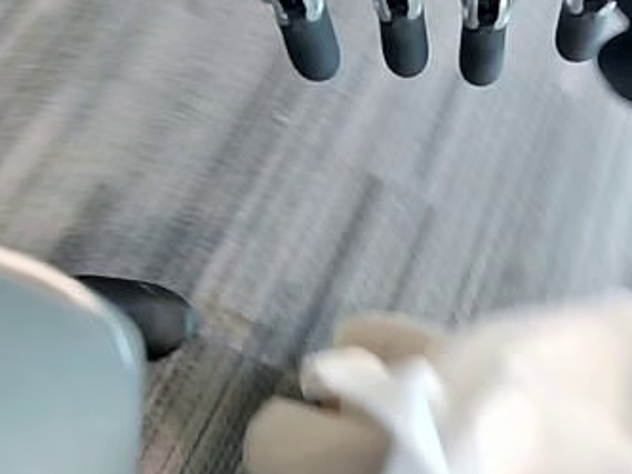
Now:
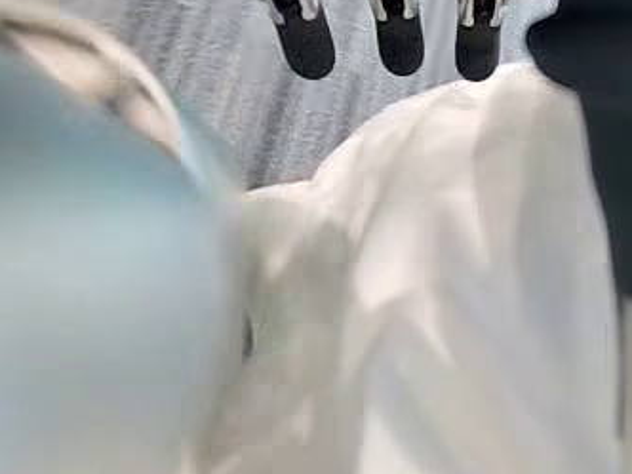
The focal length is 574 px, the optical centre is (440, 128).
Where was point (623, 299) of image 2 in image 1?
on the gripper
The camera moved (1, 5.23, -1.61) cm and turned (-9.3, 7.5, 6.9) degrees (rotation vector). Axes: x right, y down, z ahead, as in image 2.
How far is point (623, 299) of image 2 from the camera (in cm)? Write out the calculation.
Match in image 1: it moves with the camera, so can't triangulate
Estimated depth ≈ 7.8 cm
